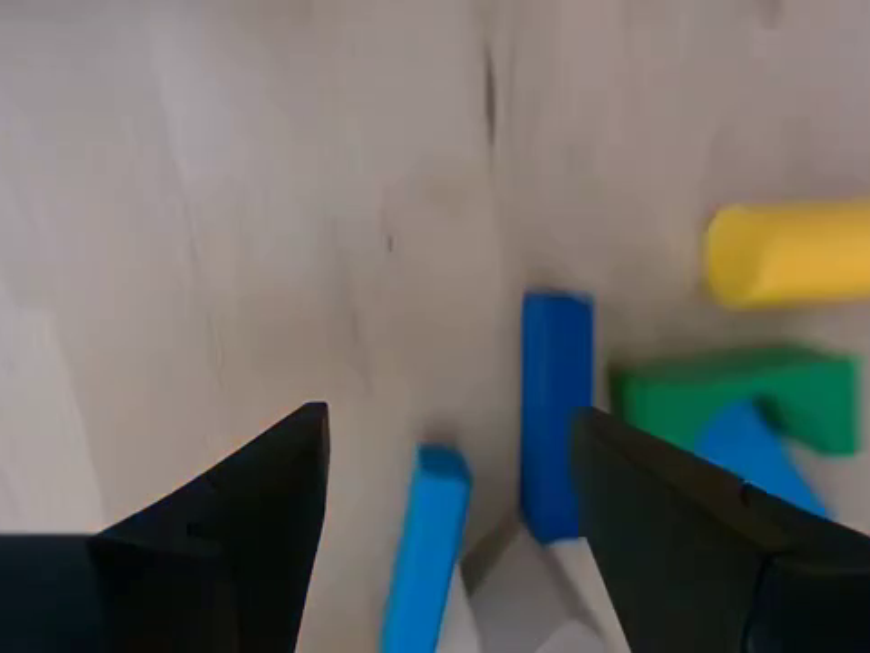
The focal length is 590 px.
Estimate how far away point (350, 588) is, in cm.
19.8
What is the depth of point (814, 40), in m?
0.18
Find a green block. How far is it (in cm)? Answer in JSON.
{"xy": [800, 381], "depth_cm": 16.0}
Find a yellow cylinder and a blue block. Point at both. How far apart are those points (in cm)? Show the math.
Yellow cylinder: at (849, 251), depth ≈ 15.6 cm
Blue block: at (441, 481), depth ≈ 16.9 cm
Difference in the image plane ≈ 12.6 cm
Depth difference = 16.9 - 15.6 = 1.3 cm
Distance = sqrt(difference in the image plane^2 + depth difference^2) = sqrt(12.6^2 + 1.3^2) = 12.7 cm
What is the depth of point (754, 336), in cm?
18.9
